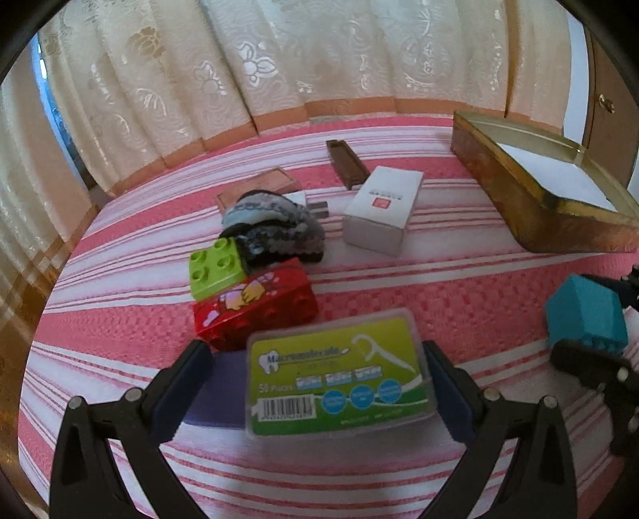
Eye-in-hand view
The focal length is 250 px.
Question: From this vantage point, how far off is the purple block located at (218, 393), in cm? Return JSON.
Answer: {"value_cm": 9.7}

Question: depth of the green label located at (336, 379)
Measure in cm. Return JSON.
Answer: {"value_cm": 8.9}

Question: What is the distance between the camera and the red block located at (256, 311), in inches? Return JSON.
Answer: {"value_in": 4.5}

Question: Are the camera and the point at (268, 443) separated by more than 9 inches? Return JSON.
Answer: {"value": false}

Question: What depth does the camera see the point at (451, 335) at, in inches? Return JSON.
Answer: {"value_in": 4.5}

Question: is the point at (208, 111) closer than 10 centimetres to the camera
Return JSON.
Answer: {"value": false}

